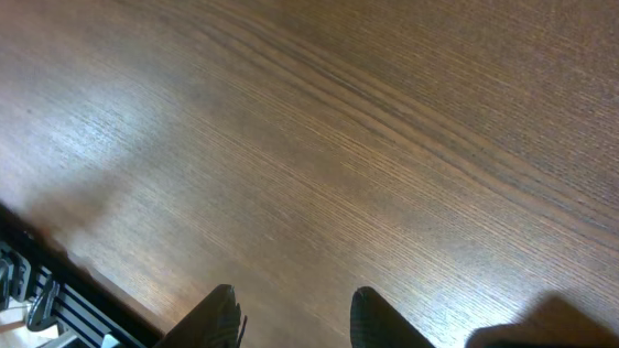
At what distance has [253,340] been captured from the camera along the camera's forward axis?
362mm

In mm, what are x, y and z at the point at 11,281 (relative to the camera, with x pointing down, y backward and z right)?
(137, -435, -381)

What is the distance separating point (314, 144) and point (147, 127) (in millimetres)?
178

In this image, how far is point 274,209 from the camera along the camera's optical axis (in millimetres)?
328

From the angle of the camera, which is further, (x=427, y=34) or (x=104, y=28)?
(x=104, y=28)

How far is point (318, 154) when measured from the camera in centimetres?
30.6

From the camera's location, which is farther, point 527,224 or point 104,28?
point 104,28

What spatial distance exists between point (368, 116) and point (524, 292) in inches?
7.04

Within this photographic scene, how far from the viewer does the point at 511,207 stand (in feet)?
0.880

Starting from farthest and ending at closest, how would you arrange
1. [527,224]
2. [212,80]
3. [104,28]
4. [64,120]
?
[64,120] > [104,28] > [212,80] > [527,224]

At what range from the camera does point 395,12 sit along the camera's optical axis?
0.879 ft

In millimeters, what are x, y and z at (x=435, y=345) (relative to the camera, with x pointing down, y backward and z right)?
(144, -305, 106)

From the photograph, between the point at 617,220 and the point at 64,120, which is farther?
the point at 64,120

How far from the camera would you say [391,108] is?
28.1cm

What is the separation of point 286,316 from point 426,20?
284 mm

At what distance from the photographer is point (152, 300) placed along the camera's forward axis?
1.301 ft

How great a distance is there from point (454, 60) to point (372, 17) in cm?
6.8

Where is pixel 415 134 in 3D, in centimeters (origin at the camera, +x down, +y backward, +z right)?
(-3.0, -27.9, 8.1)

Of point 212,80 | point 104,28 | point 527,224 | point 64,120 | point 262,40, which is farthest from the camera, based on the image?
point 64,120

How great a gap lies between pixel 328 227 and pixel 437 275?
9.6 centimetres

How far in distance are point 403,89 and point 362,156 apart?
6.1 cm

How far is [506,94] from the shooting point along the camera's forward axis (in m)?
0.256

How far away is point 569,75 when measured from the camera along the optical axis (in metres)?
0.243
